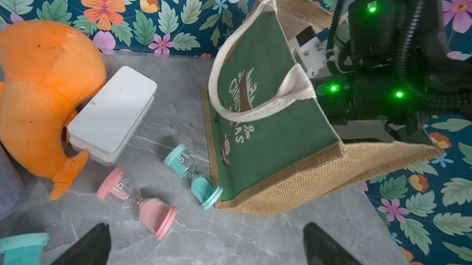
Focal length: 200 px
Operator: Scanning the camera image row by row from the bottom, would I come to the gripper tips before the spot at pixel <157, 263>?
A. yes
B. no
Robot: B
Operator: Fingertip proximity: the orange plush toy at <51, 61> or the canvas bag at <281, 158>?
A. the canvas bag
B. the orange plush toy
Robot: A
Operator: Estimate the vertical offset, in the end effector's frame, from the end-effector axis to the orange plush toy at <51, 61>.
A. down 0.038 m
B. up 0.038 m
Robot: B
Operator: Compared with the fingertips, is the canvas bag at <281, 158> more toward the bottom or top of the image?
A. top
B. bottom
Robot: A
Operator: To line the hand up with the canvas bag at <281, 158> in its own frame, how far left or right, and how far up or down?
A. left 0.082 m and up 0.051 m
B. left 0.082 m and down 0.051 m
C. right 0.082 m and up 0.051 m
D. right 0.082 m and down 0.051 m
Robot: D
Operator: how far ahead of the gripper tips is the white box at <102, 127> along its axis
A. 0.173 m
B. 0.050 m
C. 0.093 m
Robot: A
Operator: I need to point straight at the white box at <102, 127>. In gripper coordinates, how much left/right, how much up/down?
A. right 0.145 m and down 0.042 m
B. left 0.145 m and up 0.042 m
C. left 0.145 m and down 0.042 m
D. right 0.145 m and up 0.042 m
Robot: C
